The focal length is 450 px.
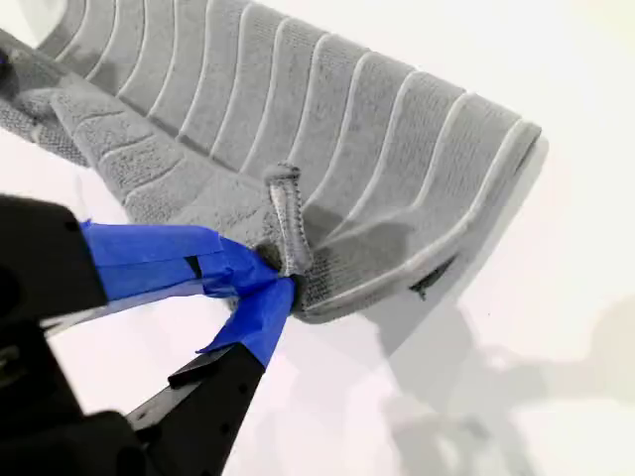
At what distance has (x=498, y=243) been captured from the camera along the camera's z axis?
197 millimetres

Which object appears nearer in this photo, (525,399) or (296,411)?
(525,399)

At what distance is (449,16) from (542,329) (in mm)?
142

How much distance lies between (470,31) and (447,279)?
11.0cm

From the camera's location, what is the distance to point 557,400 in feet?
0.621

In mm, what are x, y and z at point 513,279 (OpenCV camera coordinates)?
(84, 18, 197)

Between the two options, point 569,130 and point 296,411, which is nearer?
point 569,130

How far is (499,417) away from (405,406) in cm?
4.4

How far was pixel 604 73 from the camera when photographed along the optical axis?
0.554 feet

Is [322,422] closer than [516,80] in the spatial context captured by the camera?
No

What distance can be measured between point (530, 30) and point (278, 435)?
9.45 inches

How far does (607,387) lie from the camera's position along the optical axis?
182mm

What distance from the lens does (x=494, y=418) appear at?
0.200 meters

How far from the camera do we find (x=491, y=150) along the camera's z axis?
18.3 cm

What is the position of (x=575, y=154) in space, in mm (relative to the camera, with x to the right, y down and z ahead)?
(101, -33, 178)

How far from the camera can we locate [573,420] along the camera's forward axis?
185 millimetres

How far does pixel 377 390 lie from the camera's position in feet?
0.758
